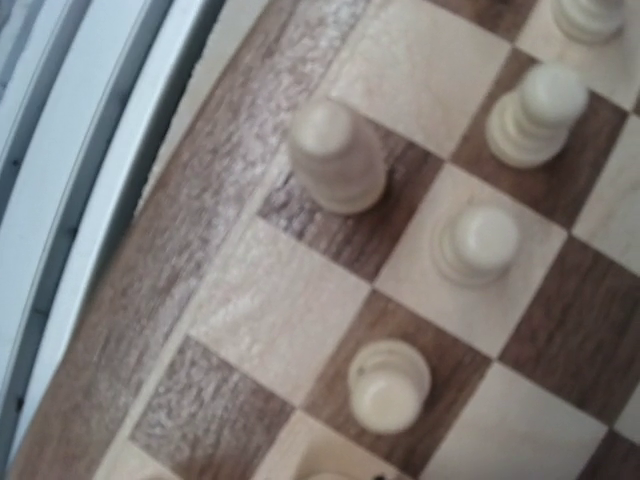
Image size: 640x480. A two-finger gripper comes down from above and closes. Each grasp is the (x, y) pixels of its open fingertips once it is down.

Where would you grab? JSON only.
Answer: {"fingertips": [[460, 89], [599, 170]]}

